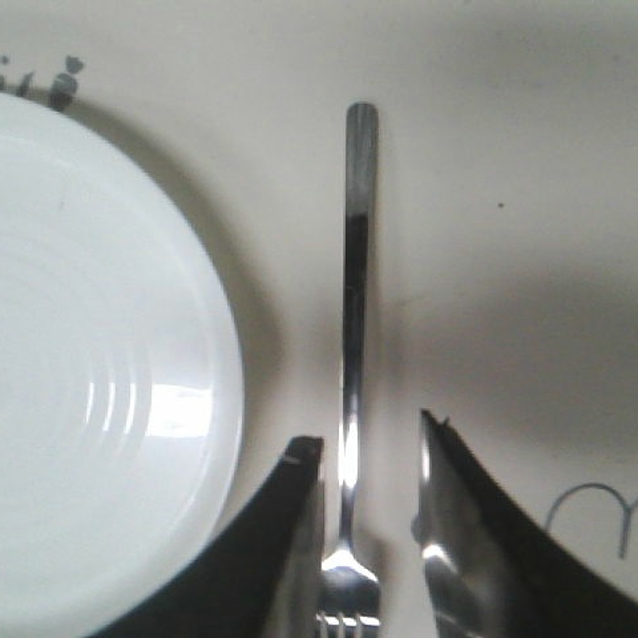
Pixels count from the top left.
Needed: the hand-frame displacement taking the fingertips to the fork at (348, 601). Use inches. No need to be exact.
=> left 0 / down 3 / forward 2
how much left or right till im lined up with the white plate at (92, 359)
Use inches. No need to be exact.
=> left 4
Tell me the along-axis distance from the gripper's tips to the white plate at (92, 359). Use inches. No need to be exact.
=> 4
